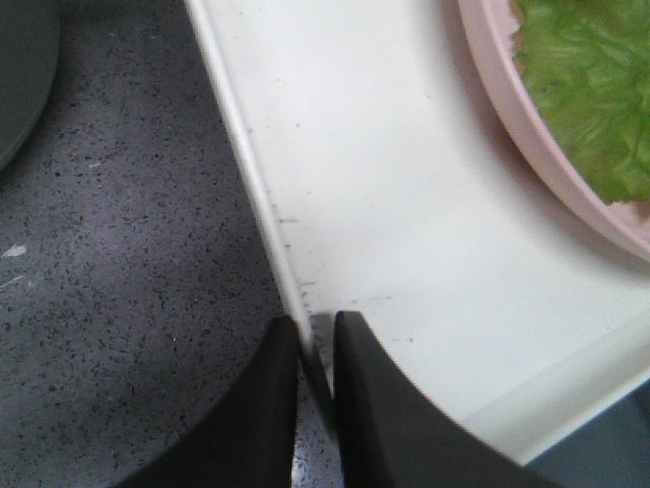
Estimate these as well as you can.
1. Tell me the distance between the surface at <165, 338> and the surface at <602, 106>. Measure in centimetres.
Around 21.1 cm.
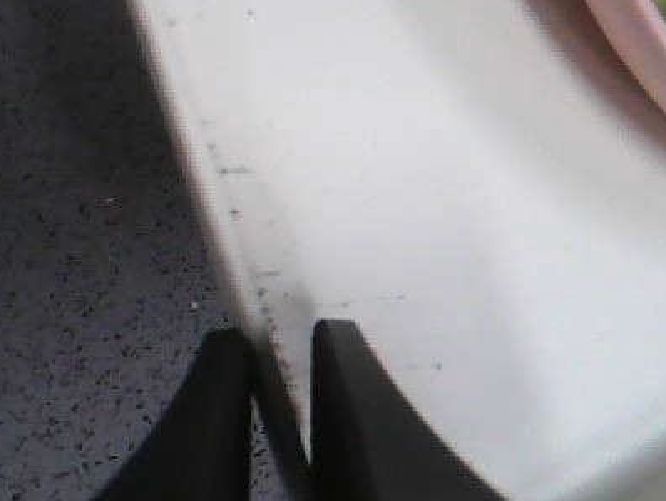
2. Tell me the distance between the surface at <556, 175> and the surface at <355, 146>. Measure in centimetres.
Around 4.3 cm.
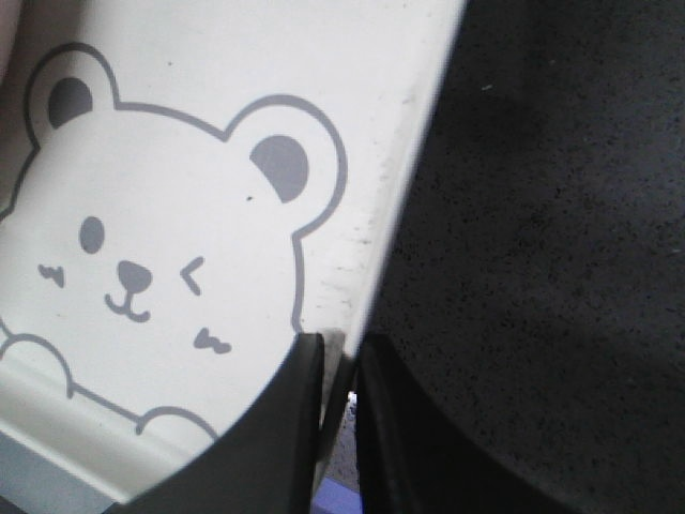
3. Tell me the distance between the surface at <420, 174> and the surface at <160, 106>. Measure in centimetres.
Around 15.5 cm.
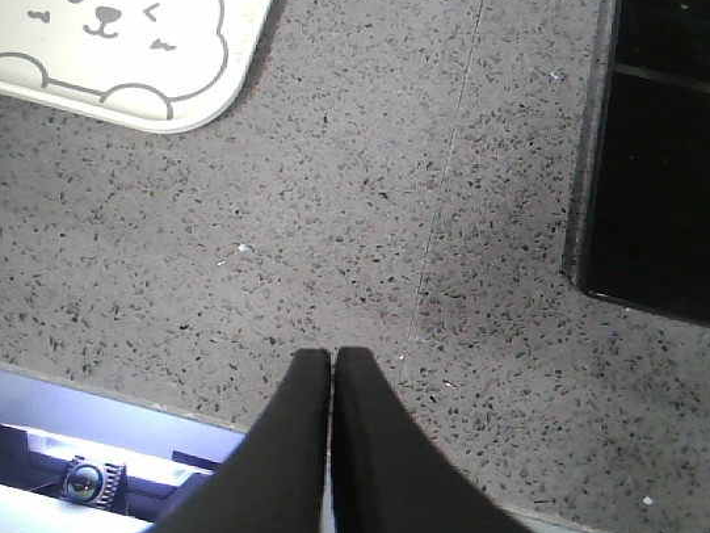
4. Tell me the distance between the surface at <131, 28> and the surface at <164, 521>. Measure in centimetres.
Around 25.3 cm.
